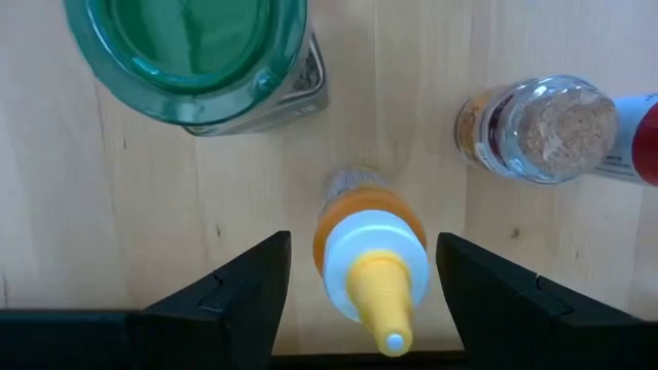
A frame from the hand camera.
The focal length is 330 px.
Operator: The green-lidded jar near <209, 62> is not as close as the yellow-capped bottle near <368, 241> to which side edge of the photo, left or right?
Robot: Right.
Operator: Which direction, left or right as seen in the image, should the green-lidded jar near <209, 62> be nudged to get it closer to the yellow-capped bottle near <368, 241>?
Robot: Right.
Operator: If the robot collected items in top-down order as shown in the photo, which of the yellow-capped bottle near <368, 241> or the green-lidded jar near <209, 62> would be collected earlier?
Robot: The green-lidded jar.
